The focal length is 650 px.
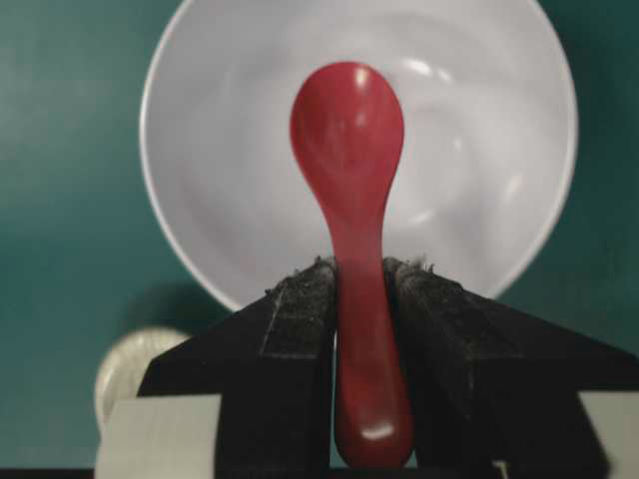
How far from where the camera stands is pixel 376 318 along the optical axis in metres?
0.139

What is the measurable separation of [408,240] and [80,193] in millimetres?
162

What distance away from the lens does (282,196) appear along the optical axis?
11.42 inches

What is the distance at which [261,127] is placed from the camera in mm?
287

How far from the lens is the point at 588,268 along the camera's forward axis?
0.293 metres

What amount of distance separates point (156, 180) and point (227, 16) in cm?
7.2

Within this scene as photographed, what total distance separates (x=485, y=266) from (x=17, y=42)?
24.7 centimetres

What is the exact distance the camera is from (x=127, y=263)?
12.49 inches

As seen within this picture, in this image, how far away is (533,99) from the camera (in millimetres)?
244

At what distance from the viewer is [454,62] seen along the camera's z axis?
0.273 meters

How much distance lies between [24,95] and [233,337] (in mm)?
271

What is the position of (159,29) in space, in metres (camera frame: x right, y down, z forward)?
(-0.074, -0.105, 0.308)

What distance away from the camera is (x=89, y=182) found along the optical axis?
1.040 feet

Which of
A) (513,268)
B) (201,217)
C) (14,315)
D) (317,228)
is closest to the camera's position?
(513,268)

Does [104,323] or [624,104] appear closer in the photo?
[624,104]

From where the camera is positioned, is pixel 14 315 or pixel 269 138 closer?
pixel 269 138

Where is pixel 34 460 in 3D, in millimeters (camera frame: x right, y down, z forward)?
(-143, 108, 330)

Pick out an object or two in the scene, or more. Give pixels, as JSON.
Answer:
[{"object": "pink-red spoon", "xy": [349, 150]}]
